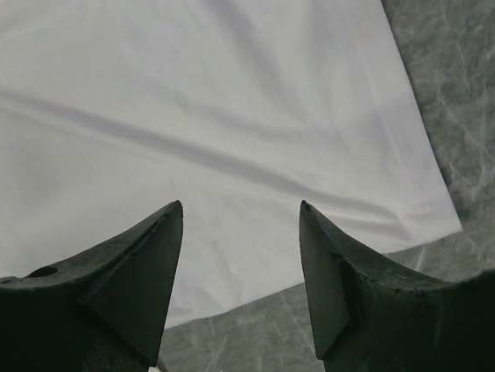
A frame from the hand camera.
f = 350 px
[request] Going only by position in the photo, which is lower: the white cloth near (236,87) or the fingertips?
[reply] the fingertips
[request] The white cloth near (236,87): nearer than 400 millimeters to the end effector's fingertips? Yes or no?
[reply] yes
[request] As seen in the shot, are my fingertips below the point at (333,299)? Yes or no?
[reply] no
